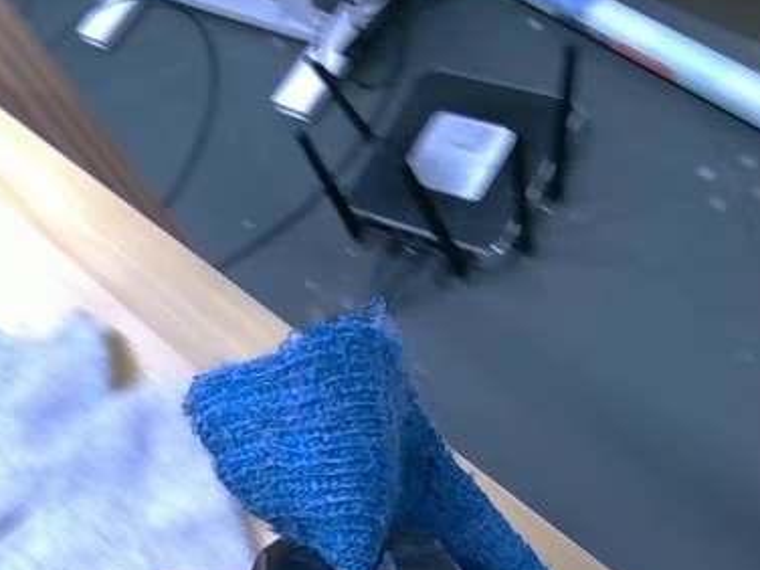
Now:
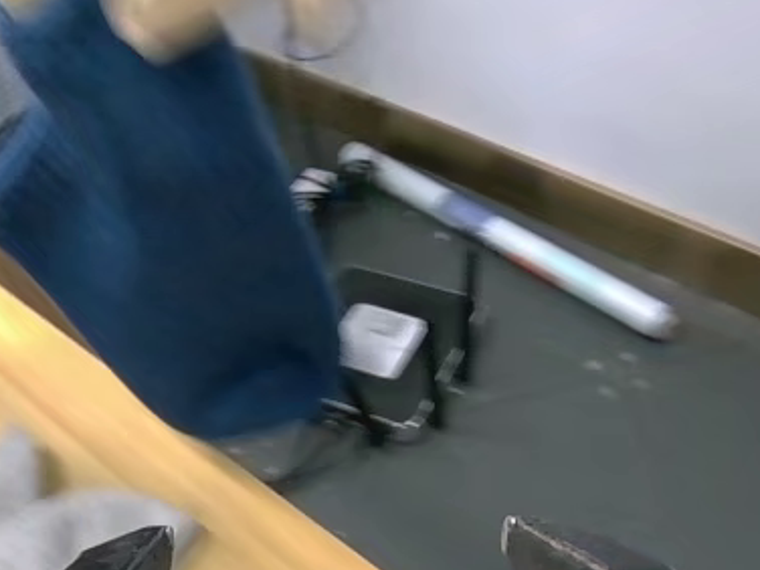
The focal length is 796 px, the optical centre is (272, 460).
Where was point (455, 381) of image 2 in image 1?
[546, 198]
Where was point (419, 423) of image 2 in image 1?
[504, 249]
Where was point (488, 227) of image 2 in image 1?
[590, 10]
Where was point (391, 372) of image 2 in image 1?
[473, 193]
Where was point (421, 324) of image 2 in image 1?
[508, 135]
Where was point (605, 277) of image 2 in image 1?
[728, 66]
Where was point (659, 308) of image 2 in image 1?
out of view
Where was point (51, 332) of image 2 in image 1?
[109, 199]
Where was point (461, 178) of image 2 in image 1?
out of view
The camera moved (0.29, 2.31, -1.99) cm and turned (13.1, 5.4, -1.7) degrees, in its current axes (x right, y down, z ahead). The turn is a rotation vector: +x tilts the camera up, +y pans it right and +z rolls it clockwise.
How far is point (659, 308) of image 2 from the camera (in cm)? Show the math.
In image 1: out of view, so can't triangulate
Estimated depth ≈ 92.6 cm
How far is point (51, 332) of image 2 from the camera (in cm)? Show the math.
In image 1: (109, 199)
Lens distortion: small
Without the rotation = (109, 199) rotated by (-13.1, -5.4, 1.7) degrees = (44, 380)
Shift in y = 380 - 332 = 48 px
Pixels from centre = 380 - 460 = -80 px
Depth = (focal length · move down - pixels from centre · move ahead) / shift = (796 · 2.31 - (-80) · (-1.99)) / 48 = (1838.76 - 159.2) / 48 = 1679.56 / 48 = 35.0 cm
